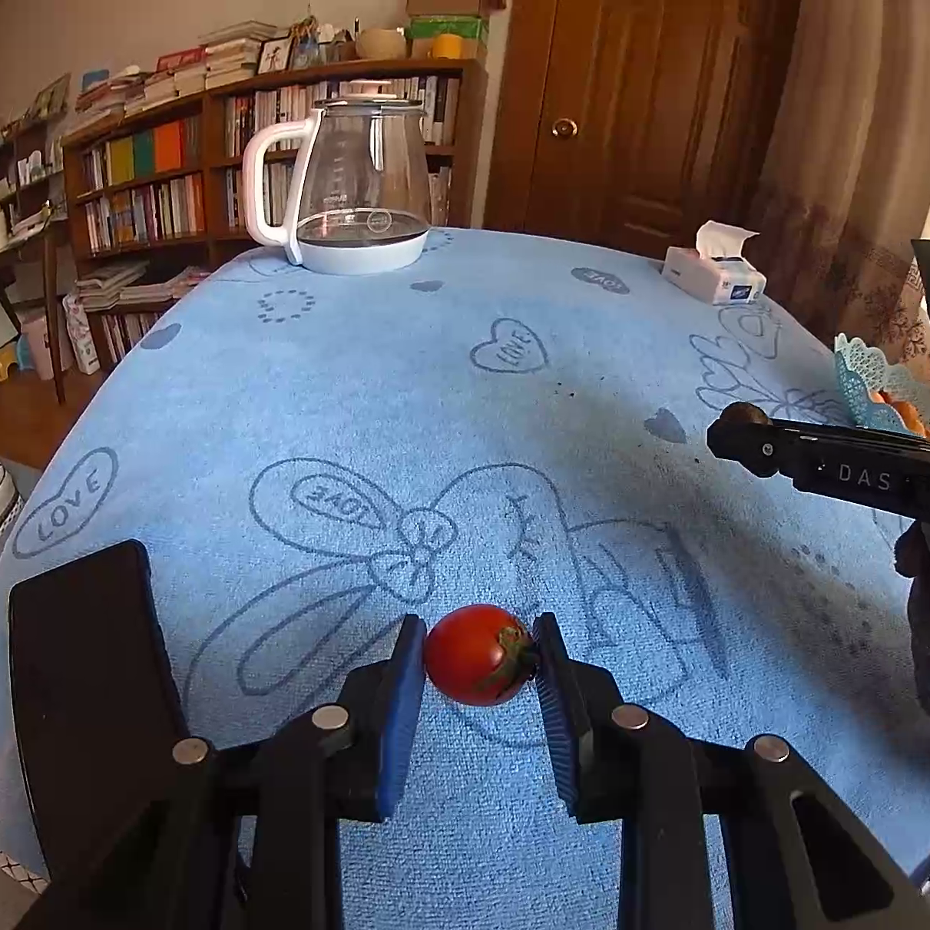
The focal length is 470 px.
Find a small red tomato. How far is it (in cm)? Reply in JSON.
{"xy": [473, 653], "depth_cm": 11.1}
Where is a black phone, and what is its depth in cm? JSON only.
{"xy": [85, 638], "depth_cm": 13.0}
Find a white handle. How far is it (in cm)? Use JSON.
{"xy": [257, 187], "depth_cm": 33.9}
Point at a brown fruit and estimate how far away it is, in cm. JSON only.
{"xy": [747, 415], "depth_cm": 19.2}
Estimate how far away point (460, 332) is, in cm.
34.1
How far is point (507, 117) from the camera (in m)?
1.06
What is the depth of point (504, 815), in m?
0.13
